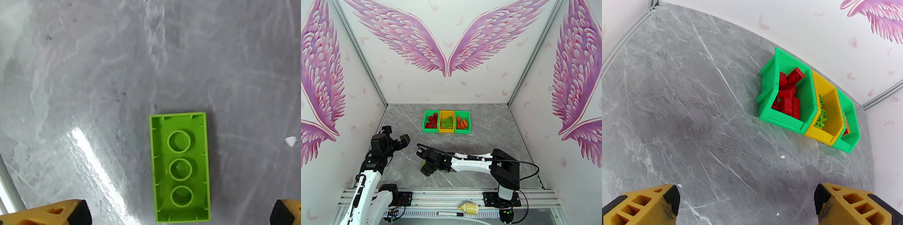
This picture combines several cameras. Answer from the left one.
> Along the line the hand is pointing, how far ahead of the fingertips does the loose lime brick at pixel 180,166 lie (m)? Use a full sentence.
Depth-wise, along the approach, the loose lime brick at pixel 180,166 lies in front of the fingers by 0.050 m.
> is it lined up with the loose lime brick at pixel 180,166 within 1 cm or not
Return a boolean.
False
